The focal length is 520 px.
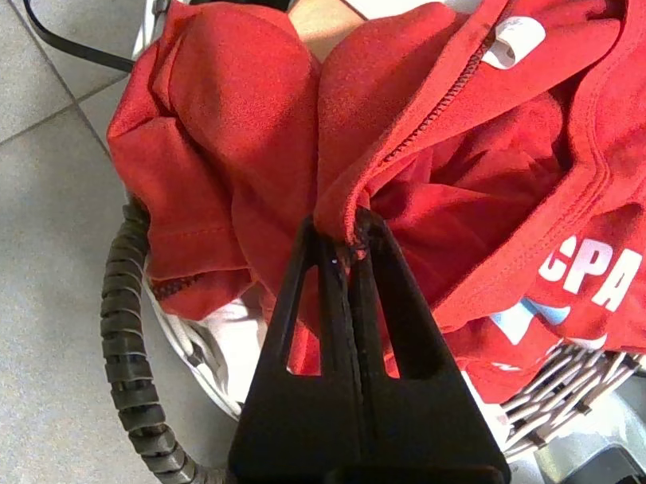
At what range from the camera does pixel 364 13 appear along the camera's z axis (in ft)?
0.781

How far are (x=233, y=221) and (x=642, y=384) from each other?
48.9 cm

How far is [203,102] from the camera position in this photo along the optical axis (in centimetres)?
18.5

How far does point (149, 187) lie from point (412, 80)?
0.105m

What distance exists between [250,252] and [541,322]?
5.62 inches

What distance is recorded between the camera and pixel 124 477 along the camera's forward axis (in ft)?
1.837

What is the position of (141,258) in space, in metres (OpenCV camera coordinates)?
(-0.073, 0.006, 0.208)

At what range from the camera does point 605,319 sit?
9.24 inches

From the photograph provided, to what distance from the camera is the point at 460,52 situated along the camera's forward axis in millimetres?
173

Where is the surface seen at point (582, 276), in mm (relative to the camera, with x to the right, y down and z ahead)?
(110, 14, 229)

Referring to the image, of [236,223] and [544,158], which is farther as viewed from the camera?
[544,158]

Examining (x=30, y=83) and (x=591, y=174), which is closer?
(x=591, y=174)

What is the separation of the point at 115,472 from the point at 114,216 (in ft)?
0.907

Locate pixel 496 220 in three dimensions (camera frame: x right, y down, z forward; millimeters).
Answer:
(66, -9, 204)

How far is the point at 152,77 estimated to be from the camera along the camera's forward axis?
20.4cm

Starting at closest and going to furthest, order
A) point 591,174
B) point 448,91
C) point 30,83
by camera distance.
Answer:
point 448,91
point 591,174
point 30,83

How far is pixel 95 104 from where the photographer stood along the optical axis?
50.9 cm

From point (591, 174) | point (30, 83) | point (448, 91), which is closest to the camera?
point (448, 91)

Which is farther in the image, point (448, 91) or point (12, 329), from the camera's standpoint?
point (12, 329)

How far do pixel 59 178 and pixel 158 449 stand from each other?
404mm

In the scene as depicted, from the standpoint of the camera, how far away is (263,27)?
0.623 feet

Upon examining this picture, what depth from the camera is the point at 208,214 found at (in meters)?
0.195

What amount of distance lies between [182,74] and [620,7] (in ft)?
0.600
